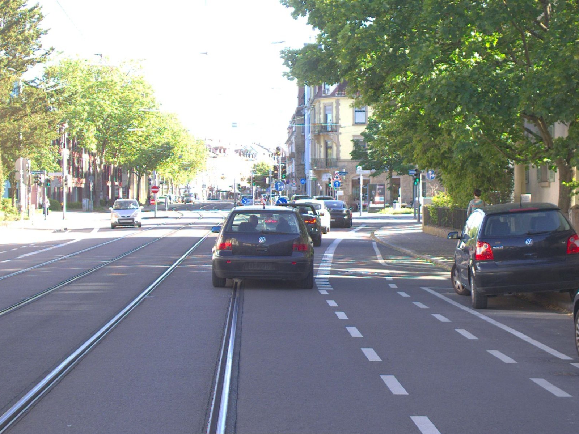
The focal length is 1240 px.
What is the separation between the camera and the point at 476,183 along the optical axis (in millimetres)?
40232

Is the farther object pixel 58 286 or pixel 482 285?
pixel 58 286

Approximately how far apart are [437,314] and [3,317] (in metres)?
5.73

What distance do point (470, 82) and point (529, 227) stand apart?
27.8ft

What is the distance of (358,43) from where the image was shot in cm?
2673

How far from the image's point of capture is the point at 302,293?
64.7 feet

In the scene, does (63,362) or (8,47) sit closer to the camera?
(63,362)

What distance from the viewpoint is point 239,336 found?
548 inches

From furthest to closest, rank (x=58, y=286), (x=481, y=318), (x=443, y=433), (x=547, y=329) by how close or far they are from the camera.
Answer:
(x=58, y=286) → (x=481, y=318) → (x=547, y=329) → (x=443, y=433)

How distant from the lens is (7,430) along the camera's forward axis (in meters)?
8.28

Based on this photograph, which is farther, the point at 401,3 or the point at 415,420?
the point at 401,3

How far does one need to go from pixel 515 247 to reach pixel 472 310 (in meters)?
1.11

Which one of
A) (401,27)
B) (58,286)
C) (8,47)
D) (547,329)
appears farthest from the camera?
(8,47)

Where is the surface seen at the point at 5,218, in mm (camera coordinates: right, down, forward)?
(-13059, 71, 56873)

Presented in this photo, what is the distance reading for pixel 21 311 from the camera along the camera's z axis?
16820 millimetres

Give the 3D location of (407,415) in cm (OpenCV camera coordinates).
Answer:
(85, 142, 895)

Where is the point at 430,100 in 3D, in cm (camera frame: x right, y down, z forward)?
(307, -253, 2702)

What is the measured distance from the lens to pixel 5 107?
215 ft

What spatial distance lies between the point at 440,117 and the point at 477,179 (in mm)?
9612

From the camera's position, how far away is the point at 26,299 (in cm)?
1875

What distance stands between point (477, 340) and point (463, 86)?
1234 centimetres

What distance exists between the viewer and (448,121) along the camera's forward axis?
30.3 meters

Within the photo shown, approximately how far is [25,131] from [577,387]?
5893cm
